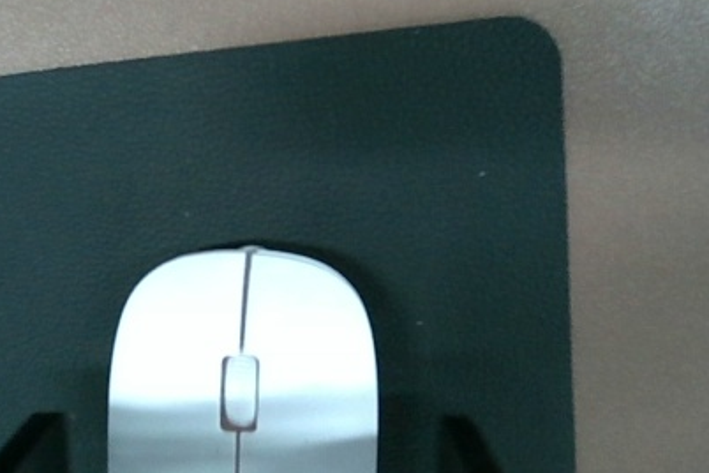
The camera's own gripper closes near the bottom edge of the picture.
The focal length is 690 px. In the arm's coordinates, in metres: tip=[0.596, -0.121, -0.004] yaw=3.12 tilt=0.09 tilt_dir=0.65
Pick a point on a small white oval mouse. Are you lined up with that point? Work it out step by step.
Small white oval mouse: pixel (242, 433)
Going straight down, the gripper lands at: (251, 458)
Error right in the picture ≈ 0.003 m
Error up in the picture ≈ 0.020 m
Picture right, in the arm's axes = (cos(yaw), sin(yaw)) = (cos(3.12), sin(3.12)) = (-1.000, 0.022)
Picture up, in the arm's axes = (-sin(yaw), cos(yaw)) = (-0.022, -1.000)
Move = error right × picture right + error up × picture up = 0.003 × (-1.000, 0.022) + 0.020 × (-0.022, -1.000) = (-0.003, -0.020) m
Target = tip + move = (0.596, -0.121) + (-0.003, -0.020) = (0.593, -0.141) m
Length of the move = √((-0.003)² + (-0.020)²) = 0.02022 m
Lined up (within 0.02 m)? 0.02022 ≥ 0.02, so no
